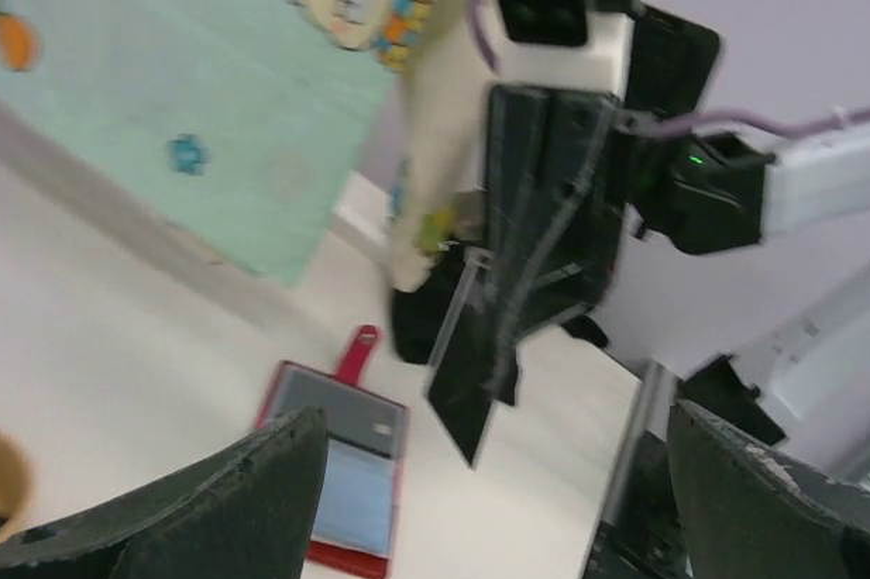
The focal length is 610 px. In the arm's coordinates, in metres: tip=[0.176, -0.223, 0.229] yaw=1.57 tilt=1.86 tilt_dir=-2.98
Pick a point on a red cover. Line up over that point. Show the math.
Red cover: at (346, 559)
Where the gripper would land: below the image
Offset right in the image ≈ 0.016 m
Offset up in the image ≈ 0.115 m
Image right, in the arm's axes = (cos(yaw), sin(yaw)) = (cos(1.57), sin(1.57)) = (0.001, 1.000)
Image up, in the arm's axes = (-sin(yaw), cos(yaw)) = (-1.000, 0.001)
Move = offset right × image right + offset up × image up = 0.016 × (0.001, 1.000) + 0.115 × (-1.000, 0.001) = (-0.115, 0.016) m
Goal = tip + move = (0.176, -0.223) + (-0.115, 0.016) = (0.061, -0.207) m
Distance to move = √((-0.115)² + 0.016²) = 0.116 m
Lined up already (within 0.02 m)? 0.116 ≥ 0.02, so no
